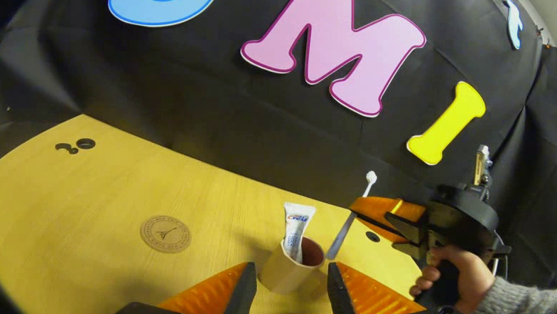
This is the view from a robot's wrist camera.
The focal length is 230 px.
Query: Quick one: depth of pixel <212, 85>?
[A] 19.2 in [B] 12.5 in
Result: A
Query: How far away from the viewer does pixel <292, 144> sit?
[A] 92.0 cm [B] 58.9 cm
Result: B
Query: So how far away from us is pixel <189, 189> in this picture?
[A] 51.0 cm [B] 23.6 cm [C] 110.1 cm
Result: A
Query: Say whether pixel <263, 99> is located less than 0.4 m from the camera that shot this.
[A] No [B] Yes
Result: A
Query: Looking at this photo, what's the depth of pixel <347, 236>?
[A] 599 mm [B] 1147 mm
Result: A
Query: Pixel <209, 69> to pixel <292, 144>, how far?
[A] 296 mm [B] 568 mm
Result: A
